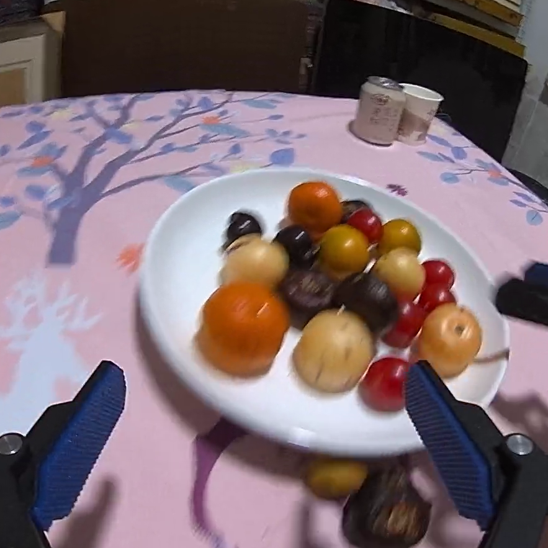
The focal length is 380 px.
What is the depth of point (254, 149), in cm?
44.2
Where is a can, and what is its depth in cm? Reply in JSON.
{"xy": [381, 97], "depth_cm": 47.2}
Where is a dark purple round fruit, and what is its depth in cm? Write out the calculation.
Location: (363, 293)
Edges: (343, 280), (396, 320)
Size in the image = √((396 − 343)² + (320 − 280)²) = 66 px
Actual size ≈ 4.0 cm
Distance = focal length × actual size ÷ size in the image = 380 × 4.0 ÷ 66 = 23.0 cm
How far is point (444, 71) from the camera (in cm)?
122.0
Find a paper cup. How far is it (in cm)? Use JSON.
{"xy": [422, 100], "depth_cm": 48.6}
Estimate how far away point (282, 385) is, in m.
0.207
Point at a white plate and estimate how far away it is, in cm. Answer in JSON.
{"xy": [181, 262], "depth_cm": 25.4}
